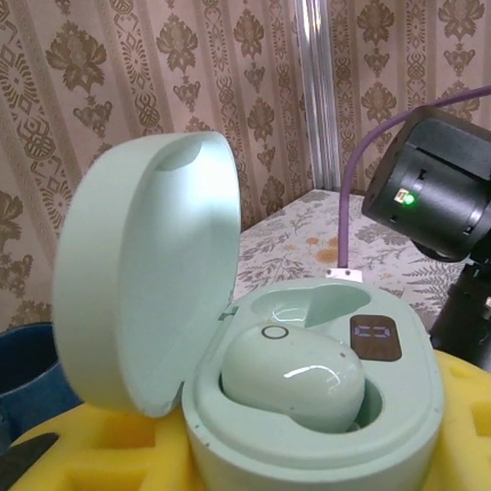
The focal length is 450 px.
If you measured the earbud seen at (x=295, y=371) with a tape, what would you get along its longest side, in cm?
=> about 2.1cm
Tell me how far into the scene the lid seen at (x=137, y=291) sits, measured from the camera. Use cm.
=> about 6.6cm
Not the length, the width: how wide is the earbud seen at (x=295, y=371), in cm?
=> about 1.3cm
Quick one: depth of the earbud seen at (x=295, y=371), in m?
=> about 0.061m
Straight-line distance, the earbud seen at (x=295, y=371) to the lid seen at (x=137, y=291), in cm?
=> about 2.6cm
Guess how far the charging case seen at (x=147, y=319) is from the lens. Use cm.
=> about 6.8cm
